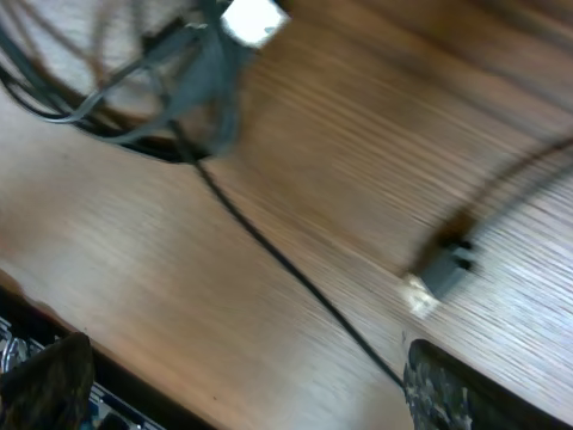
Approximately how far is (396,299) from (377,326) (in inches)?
0.80

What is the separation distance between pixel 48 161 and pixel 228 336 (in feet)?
0.45

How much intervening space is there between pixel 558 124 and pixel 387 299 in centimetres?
8.4

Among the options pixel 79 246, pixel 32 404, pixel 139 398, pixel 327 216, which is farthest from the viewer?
pixel 139 398

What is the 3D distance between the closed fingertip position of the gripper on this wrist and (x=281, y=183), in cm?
6.8

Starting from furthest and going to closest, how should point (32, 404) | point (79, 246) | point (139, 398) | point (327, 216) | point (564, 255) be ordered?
1. point (139, 398)
2. point (79, 246)
3. point (327, 216)
4. point (564, 255)
5. point (32, 404)

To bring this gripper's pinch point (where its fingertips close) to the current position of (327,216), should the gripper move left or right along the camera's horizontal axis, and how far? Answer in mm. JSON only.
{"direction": "right", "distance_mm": 24}

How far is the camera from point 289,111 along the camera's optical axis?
126 millimetres

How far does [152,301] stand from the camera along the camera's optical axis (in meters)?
0.23

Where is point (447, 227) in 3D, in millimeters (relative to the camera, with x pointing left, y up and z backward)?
(-51, -4, -129)

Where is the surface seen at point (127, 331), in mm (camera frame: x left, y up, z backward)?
(118, -86, -277)

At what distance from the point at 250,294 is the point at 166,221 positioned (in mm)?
54

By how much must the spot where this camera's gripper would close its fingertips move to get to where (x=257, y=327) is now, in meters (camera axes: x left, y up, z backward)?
(0.007, -0.026, -0.111)

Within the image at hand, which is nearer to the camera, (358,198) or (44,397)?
(44,397)

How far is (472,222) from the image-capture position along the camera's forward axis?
12.5 centimetres

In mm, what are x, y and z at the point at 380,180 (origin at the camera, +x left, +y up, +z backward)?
(-30, 11, -128)

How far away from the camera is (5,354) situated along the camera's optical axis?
328 mm

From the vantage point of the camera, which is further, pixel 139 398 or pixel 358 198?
pixel 139 398

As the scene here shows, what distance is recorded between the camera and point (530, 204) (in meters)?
0.12

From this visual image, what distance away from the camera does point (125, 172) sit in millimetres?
174

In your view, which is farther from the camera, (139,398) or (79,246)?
(139,398)

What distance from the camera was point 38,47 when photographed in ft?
0.49

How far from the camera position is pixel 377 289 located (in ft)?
0.51

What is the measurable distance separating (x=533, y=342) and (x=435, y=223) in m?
0.06

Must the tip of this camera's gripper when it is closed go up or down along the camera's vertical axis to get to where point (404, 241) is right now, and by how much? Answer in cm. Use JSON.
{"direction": "up", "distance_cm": 2.5}

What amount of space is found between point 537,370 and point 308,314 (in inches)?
3.49

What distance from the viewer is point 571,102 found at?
0.10 m
